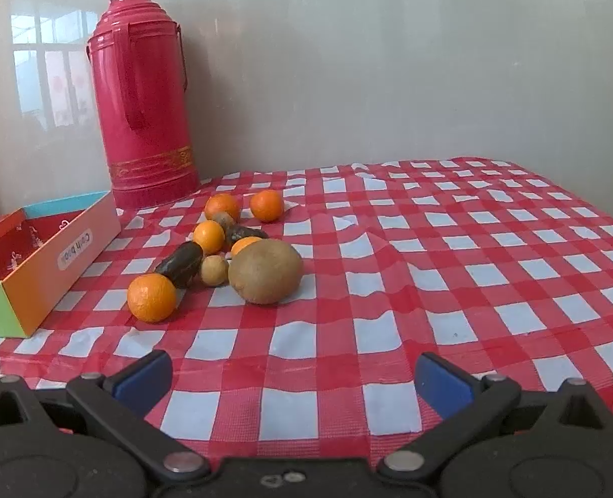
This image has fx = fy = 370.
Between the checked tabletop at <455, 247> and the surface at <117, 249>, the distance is 37.4 cm.
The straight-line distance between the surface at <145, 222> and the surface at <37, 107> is 44.9 cm.
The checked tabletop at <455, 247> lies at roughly 34.1 cm from the camera.
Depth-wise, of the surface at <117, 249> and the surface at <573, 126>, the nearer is the surface at <117, 249>.
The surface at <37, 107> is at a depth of 59.2 cm.
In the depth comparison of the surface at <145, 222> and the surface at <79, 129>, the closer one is the surface at <145, 222>.
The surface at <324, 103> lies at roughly 62.5 cm from the camera.
